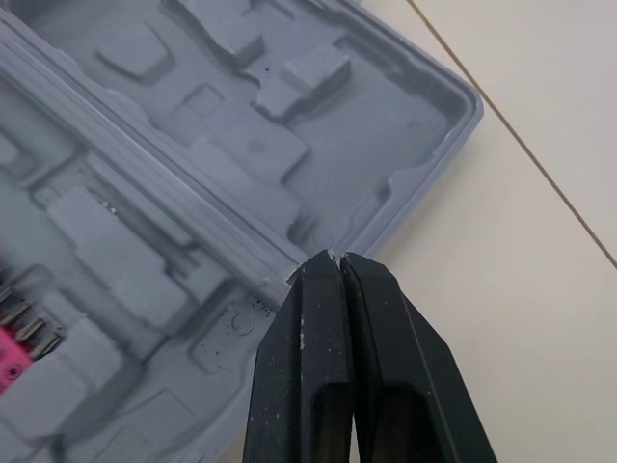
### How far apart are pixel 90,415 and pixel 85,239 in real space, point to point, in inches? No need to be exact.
~2 in.

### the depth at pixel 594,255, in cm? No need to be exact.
~18 cm.

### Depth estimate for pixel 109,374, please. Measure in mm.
~121 mm.

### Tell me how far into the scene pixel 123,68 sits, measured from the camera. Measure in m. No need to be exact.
~0.16 m.

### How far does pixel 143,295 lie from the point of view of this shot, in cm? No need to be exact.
~13 cm.

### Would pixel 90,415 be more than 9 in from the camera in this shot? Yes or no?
No.

